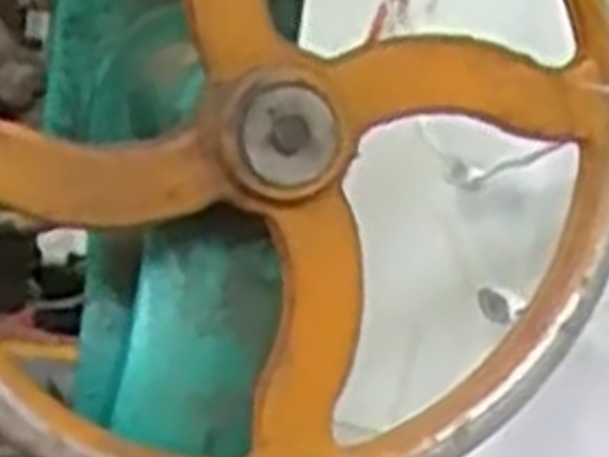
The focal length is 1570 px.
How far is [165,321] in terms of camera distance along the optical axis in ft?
2.772

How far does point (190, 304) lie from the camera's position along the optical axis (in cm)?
84.6

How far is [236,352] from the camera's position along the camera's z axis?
852 mm

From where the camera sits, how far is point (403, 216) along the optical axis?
129.7 centimetres

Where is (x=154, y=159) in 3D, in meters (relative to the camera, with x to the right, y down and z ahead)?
(-0.072, -0.033, 0.755)

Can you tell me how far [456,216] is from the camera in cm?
127.5

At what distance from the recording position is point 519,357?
833 mm

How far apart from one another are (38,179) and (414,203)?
597mm

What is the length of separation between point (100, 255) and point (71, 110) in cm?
10.8

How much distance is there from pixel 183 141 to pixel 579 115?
8.31 inches

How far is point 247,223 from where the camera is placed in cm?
84.3

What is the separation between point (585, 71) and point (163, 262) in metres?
0.245

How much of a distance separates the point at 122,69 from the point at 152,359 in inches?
8.46

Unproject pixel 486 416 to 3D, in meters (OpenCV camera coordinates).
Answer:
(0.094, 0.096, 0.821)

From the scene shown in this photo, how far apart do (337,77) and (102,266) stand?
0.709 ft

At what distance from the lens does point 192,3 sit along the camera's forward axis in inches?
30.25

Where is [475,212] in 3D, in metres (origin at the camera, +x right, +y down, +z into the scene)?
(0.137, -0.014, 1.261)

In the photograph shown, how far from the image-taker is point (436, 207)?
1.281 meters
